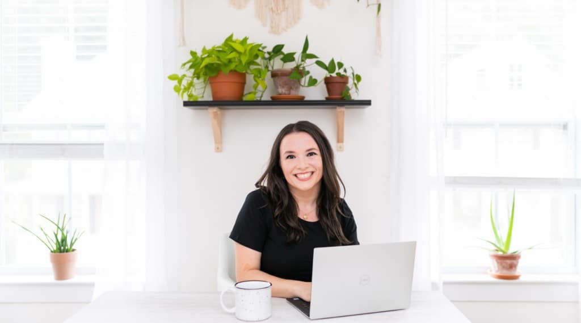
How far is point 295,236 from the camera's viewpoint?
6.14ft

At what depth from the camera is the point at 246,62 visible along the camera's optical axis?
2.43 meters

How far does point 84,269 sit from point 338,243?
156 cm

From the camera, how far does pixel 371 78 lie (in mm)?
2602

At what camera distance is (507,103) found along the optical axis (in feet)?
8.92

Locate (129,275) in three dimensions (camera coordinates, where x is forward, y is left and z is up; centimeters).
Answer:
(253, 78, -55)

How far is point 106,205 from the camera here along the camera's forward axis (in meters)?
2.53

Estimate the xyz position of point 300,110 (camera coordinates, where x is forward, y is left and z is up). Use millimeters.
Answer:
(2607, -50, 255)

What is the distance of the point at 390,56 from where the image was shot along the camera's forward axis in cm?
259

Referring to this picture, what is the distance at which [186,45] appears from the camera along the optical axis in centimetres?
260

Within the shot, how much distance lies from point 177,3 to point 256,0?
1.27 feet

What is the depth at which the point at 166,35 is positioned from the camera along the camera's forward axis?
254cm

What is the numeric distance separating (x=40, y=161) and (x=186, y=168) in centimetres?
84

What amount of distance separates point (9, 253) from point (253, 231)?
1693mm

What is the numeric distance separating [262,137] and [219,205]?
1.33ft

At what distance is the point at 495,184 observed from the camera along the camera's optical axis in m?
2.66

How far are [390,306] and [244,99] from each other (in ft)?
4.42

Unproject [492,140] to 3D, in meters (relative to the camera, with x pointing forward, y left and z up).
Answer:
(2.75, -1.06, 0.11)
